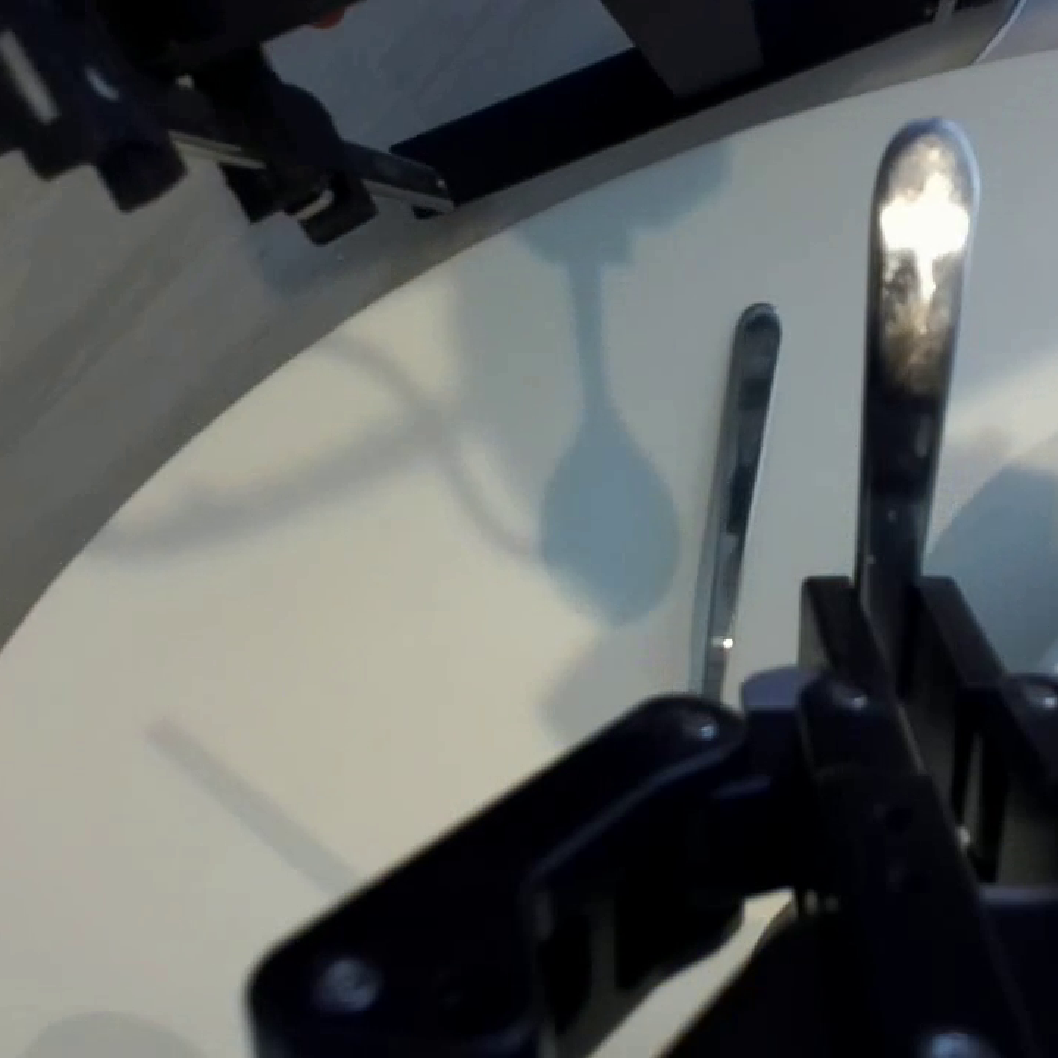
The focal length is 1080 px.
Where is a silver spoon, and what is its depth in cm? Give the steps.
Position in the image: (925, 203)
Endpoints: (865, 388), (947, 398)
Size in pixels = √((947 - 865)² + (398 - 388)²) = 83 px
True size ≈ 1.1 cm
Distance from the camera = focal length × true size / size in pixels = 1080 × 1.1 / 83 = 14.3 cm
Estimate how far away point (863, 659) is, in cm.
13.9
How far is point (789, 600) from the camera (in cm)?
34.2
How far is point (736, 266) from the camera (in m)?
0.320
